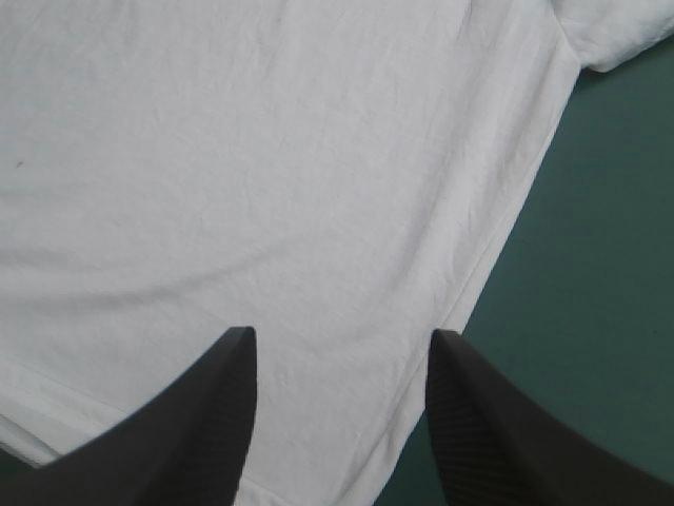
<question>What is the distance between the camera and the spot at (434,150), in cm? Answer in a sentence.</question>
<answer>The z-distance from the camera to the spot at (434,150) is 32.5 cm.</answer>
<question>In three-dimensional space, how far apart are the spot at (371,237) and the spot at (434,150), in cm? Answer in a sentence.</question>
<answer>Measured in 3D, the distance from the spot at (371,237) to the spot at (434,150) is 6.9 cm.</answer>
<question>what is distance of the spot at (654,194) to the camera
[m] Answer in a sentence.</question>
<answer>The camera sees the spot at (654,194) at a depth of 0.305 m.</answer>
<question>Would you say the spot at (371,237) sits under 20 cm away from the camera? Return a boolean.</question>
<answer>False</answer>
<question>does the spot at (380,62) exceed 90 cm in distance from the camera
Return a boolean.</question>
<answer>False</answer>
